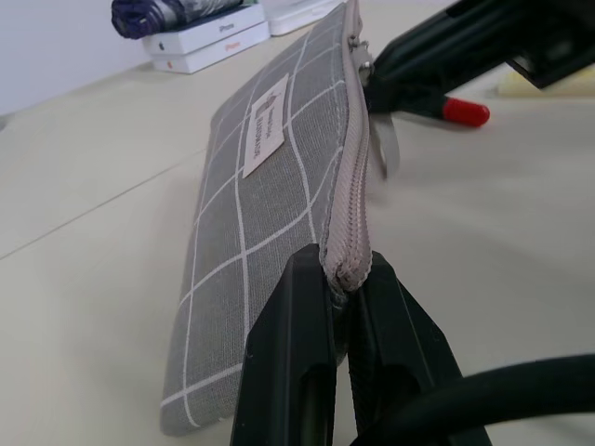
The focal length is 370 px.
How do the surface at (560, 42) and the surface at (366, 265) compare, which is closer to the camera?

the surface at (366, 265)

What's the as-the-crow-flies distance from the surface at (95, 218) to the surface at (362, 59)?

around 8.5 in

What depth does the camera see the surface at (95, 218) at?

around 10.5 in

